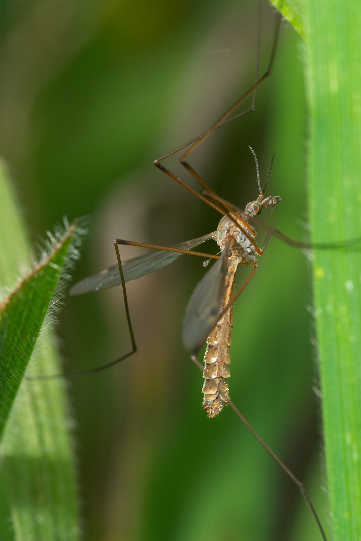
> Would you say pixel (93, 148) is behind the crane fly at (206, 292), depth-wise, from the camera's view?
yes
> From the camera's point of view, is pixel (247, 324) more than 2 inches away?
yes
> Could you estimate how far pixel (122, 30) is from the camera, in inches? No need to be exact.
3
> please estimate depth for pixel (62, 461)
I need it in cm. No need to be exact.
6
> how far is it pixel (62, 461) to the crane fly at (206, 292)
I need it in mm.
20
